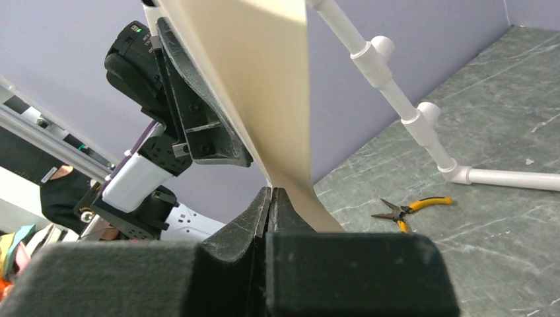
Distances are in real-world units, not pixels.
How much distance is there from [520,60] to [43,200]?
191.3 cm

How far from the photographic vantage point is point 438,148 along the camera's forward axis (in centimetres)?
49.6

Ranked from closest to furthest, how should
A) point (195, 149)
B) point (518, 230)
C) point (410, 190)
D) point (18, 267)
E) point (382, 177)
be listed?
point (195, 149) < point (518, 230) < point (410, 190) < point (382, 177) < point (18, 267)

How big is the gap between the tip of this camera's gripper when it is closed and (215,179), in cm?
70.4

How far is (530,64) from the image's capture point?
60.0 cm

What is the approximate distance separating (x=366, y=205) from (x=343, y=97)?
28.4 cm

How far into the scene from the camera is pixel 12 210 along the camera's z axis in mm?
2579

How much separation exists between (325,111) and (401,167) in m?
0.238

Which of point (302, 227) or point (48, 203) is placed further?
point (48, 203)

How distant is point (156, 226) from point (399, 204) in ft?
1.572

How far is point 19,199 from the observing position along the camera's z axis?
2.586 metres

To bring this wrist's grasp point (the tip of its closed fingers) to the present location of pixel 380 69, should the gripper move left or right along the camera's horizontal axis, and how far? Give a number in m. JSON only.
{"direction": "right", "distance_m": 0.142}

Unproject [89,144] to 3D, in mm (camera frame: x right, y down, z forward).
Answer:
(-518, -34, 752)

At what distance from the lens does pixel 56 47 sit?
0.636 metres

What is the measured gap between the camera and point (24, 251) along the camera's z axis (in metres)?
2.394

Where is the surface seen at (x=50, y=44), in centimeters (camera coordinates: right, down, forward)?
(-52.4, -25.2, 63.3)

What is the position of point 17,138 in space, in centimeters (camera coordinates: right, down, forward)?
(-73.6, -5.2, 77.9)

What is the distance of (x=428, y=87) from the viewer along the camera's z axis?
0.772 m

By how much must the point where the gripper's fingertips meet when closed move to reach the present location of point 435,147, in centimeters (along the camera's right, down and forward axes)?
(26.6, -3.5, 34.4)

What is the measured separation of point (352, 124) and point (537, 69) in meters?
0.404

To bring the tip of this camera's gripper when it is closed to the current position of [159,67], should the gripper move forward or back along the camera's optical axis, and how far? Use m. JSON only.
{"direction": "forward", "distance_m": 0.084}

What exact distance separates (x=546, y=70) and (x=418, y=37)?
267mm

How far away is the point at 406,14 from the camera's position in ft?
2.206

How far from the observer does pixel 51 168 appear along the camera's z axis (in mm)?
808

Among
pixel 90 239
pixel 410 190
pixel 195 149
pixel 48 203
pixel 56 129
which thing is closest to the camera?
pixel 195 149

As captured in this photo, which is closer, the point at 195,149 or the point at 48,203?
the point at 195,149

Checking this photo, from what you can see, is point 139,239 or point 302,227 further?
point 139,239
